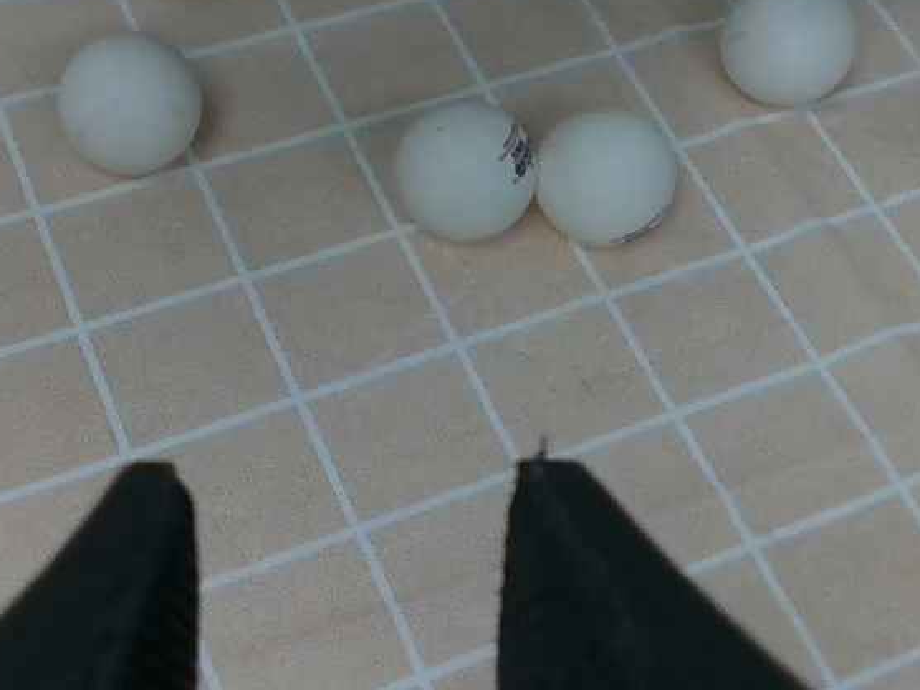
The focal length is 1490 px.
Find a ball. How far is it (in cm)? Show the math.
Location: (129, 88)
Edges: (61, 127), (198, 82)
Span in the image = sqrt((198 - 61)^2 + (127 - 82)^2) = 144 px
True span: about 3.9 cm
Distance from the camera = focal length * true span / span in the image = 1490 * 3.9 / 144 = 40.4 cm
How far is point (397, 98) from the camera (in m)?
0.459
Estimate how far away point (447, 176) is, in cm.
40.5
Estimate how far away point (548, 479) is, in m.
0.110
